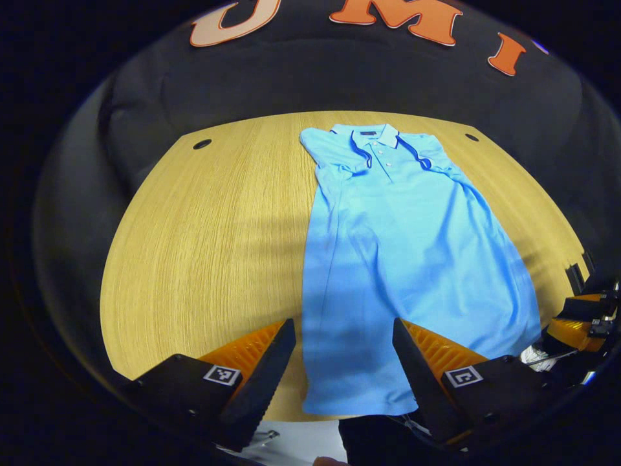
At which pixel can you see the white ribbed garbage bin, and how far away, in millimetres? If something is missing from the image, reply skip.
skip
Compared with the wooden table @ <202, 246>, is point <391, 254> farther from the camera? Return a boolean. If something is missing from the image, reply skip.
false
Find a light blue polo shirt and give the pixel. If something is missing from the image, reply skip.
<403, 252>
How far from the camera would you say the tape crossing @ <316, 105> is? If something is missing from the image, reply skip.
skip
